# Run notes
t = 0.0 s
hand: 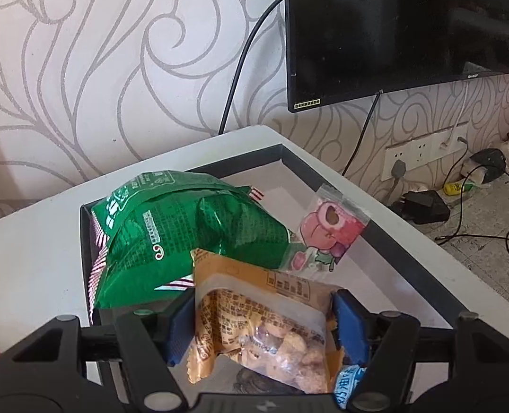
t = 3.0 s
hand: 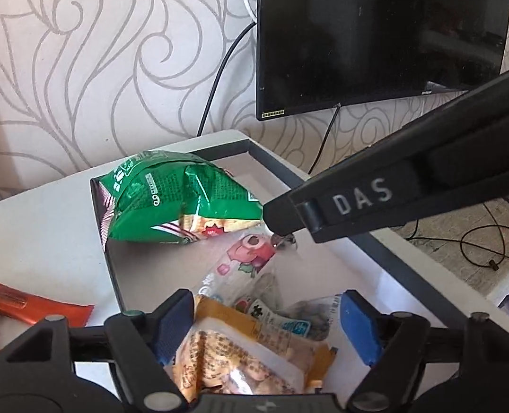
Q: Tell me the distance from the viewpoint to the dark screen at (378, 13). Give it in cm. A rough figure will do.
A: About 55cm.
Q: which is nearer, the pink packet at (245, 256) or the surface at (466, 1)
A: The pink packet at (245, 256).
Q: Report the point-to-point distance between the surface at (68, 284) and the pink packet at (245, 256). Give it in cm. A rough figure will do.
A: About 15cm.
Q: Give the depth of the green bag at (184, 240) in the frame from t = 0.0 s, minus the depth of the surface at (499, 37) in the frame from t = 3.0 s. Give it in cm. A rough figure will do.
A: -63cm.
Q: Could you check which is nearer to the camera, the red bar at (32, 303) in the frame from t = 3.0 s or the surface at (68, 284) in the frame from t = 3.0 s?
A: The red bar at (32, 303) in the frame from t = 3.0 s.
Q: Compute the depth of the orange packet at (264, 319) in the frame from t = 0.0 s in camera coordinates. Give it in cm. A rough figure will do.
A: About 12cm.
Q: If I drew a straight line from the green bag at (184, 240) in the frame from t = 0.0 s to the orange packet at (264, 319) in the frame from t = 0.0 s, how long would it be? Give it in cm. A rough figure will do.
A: About 7cm.
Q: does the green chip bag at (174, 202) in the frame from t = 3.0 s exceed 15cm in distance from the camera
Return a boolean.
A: True
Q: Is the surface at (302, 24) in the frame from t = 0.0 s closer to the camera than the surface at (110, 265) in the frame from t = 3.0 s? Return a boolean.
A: False
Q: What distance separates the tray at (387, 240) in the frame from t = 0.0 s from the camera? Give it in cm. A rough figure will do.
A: About 20cm.
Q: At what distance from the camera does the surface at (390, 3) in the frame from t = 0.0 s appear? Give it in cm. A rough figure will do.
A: About 43cm.
